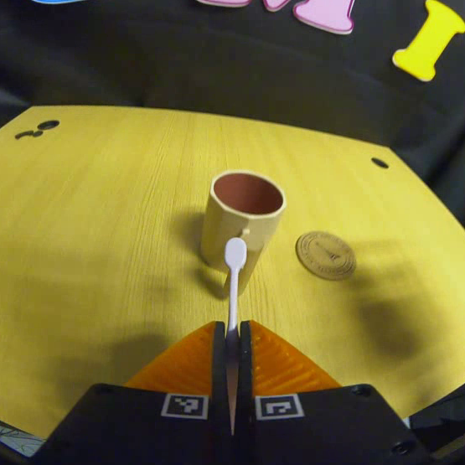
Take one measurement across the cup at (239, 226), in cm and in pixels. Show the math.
Real size ≈ 6.7 cm
Endpoints: (206, 208), (267, 241)
Size in pixels = √((267 - 206)² + (241 - 208)²) = 69 px
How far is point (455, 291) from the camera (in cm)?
31.8
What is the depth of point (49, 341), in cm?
18.0
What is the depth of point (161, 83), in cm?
55.0
